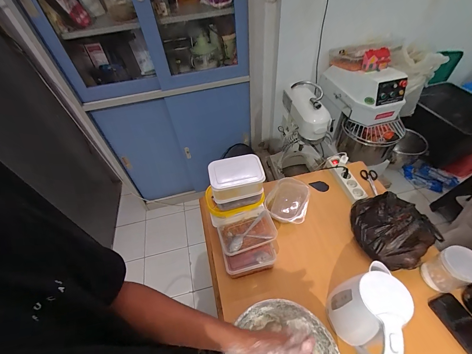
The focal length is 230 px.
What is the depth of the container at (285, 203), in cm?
87.9
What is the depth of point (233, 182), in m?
0.651
